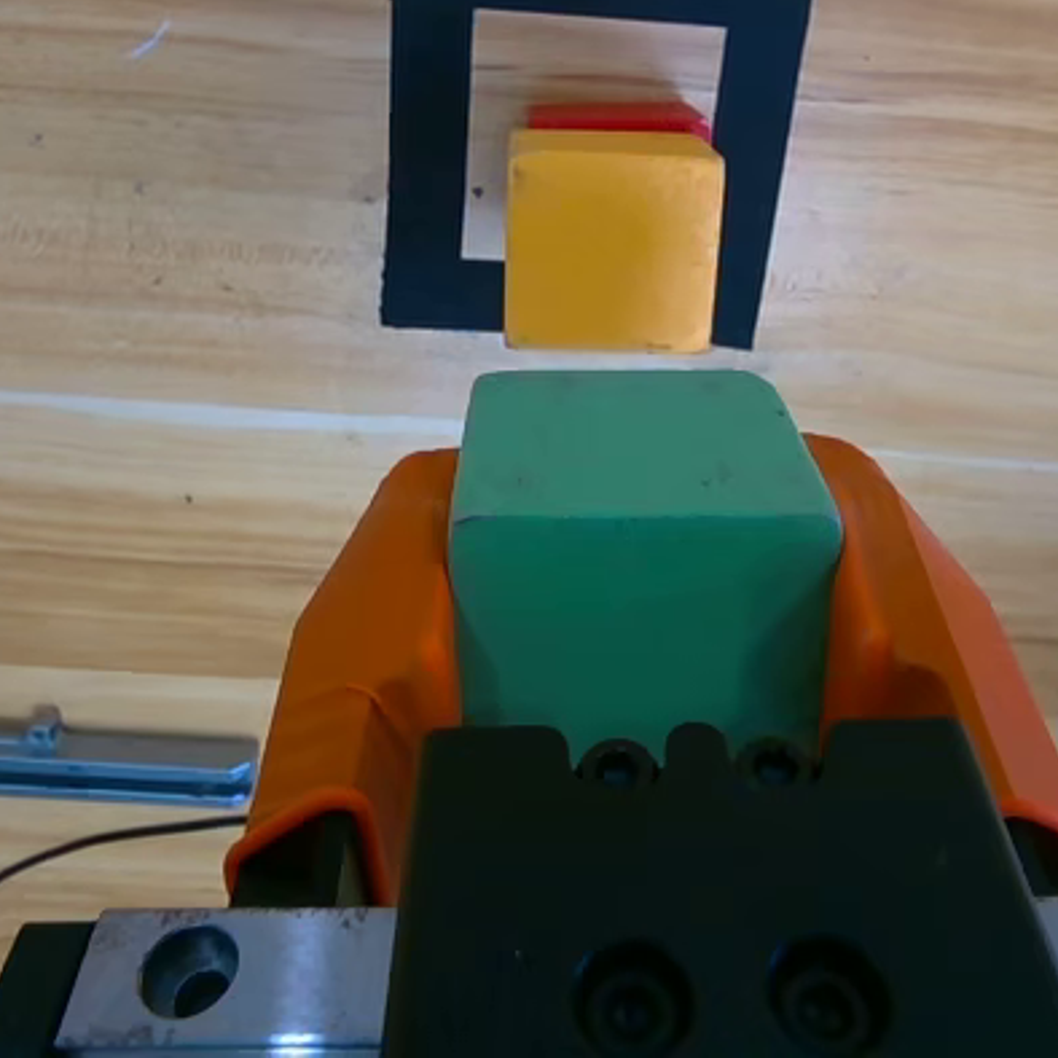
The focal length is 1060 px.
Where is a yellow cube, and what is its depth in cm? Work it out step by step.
Position in the image: (610, 210)
Endpoints: (509, 237), (718, 243)
Apparent span = √((718 − 509)² + (243 − 237)²) = 209 px
Physical span ≈ 3.9 cm
Depth = focal length × physical span ÷ apparent span = 1060 × 3.9 ÷ 209 = 19.8 cm
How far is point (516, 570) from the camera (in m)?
0.112
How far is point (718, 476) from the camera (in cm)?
11.7
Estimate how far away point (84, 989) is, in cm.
7.4
